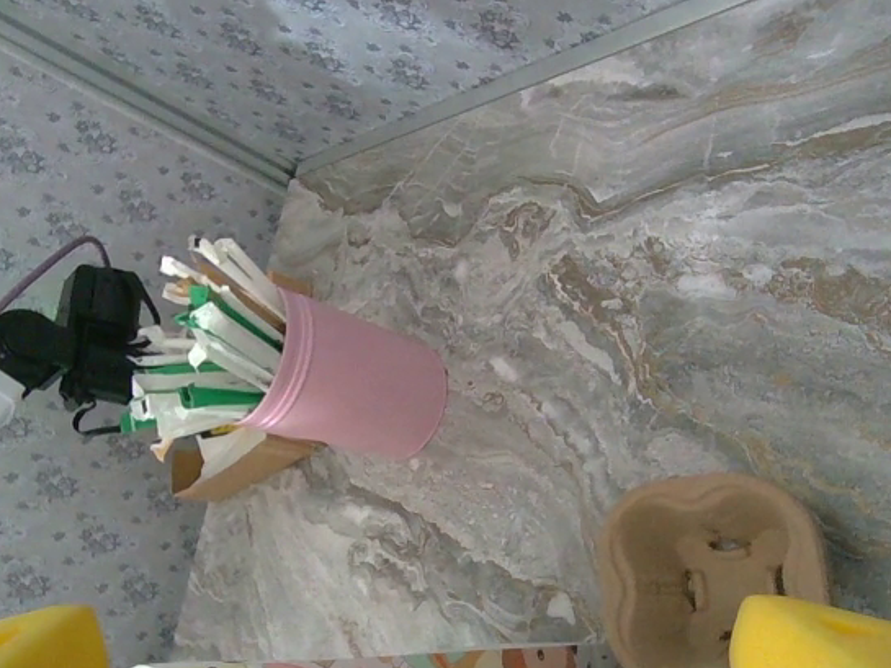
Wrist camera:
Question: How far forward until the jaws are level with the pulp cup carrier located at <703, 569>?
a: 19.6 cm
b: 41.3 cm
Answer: a

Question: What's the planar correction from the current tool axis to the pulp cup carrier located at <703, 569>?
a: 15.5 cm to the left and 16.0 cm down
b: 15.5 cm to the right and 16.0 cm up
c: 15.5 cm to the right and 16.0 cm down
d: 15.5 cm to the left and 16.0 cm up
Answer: c

